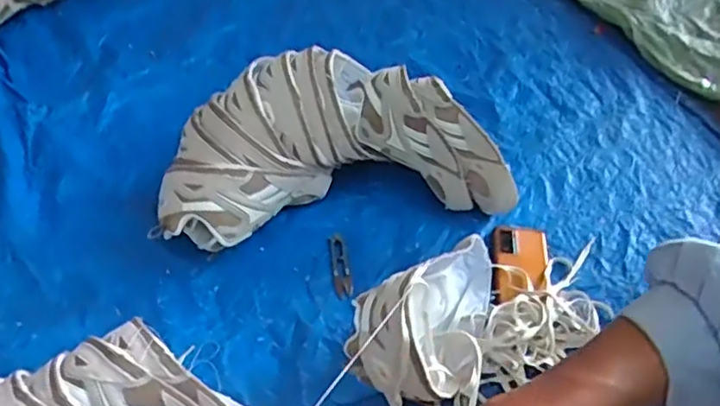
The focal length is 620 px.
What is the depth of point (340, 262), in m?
0.871
